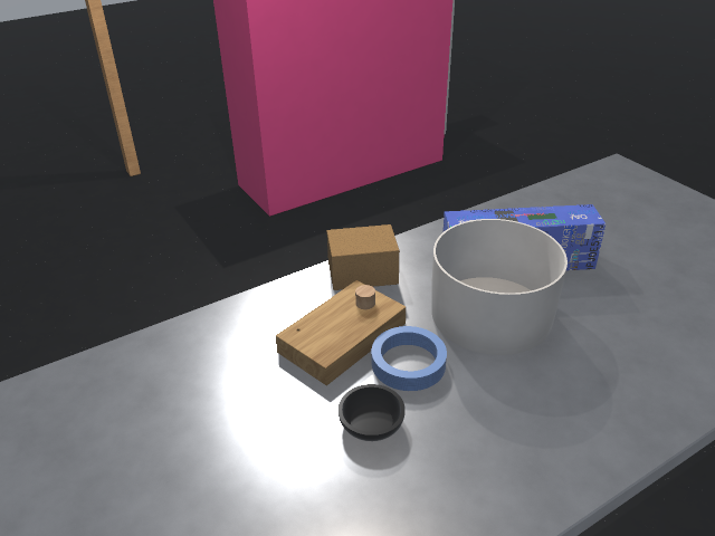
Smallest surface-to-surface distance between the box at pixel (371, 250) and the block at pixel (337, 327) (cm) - 2.0 cm
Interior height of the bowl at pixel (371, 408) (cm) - 2.2 cm
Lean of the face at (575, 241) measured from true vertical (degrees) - 0 degrees
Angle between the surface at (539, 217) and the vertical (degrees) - 90 degrees
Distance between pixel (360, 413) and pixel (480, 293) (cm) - 21.9 cm
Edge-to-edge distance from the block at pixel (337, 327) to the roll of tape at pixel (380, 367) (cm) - 0.5 cm
